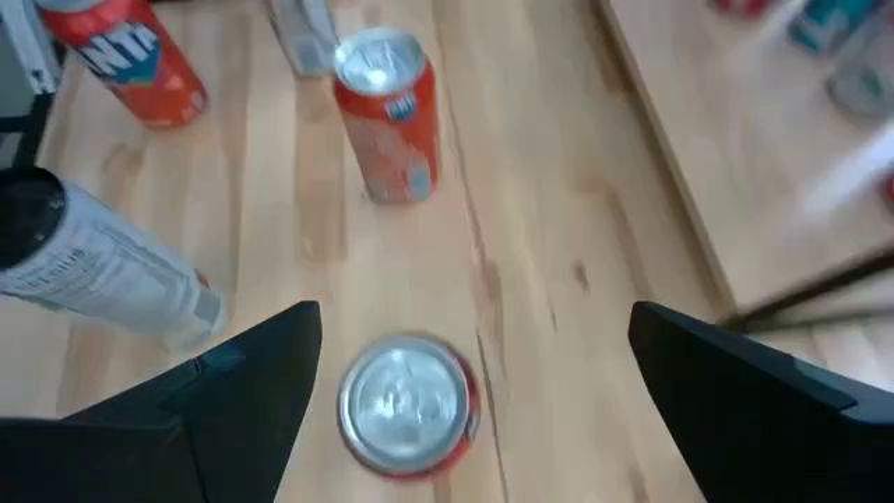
Width-wise, the red cola can near x=386, y=99 comes in at 5.9 cm.
The distance between the camera and the red cola can near x=386, y=99 comes out to 26.3 cm.
Along its longest axis, the red cola can near x=386, y=99 measures 12.5 cm.
Looking through the camera, the blue can near x=824, y=35 is about 34.1 cm away.
